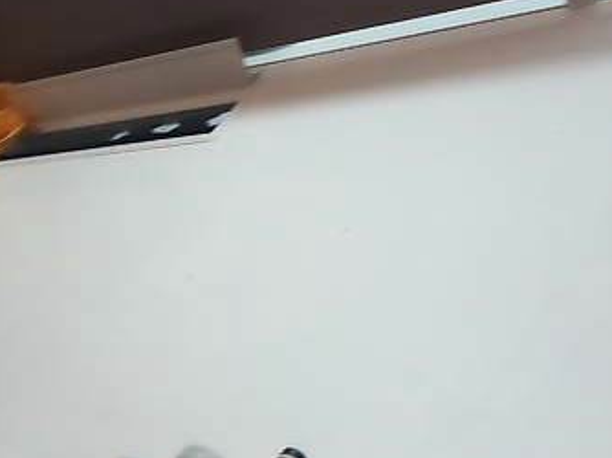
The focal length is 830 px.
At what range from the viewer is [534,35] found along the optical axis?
708mm

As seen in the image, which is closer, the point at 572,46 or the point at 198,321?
the point at 198,321

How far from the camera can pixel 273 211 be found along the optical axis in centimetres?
62.9

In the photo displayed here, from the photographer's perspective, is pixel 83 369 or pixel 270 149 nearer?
pixel 83 369

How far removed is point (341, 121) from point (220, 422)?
0.327 m

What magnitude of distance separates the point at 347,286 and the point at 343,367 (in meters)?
0.070

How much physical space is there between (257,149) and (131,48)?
27.9 centimetres

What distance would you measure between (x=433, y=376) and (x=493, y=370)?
0.099ft

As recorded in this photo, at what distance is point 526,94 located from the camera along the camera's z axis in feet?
2.072

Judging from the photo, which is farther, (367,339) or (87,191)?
(87,191)

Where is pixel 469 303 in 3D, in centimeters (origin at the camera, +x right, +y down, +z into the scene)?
(8.9, 4.0, 46.9)

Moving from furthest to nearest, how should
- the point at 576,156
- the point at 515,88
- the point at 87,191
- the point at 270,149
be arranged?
the point at 87,191 → the point at 270,149 → the point at 515,88 → the point at 576,156

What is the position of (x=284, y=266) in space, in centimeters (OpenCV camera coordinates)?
(-1.4, 2.5, 56.4)

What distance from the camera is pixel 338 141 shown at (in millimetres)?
684

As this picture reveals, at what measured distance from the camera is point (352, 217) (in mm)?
584

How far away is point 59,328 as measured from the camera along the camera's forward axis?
60.7 centimetres

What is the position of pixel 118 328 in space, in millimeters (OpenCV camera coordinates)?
(-130, 69, 578)

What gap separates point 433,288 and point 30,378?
280mm

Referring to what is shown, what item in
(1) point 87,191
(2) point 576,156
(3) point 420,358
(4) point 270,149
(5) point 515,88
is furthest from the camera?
(1) point 87,191

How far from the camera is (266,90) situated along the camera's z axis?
83.6cm

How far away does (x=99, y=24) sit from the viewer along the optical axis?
91.4cm

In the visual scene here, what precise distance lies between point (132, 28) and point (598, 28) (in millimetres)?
483

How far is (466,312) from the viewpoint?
46.5 centimetres
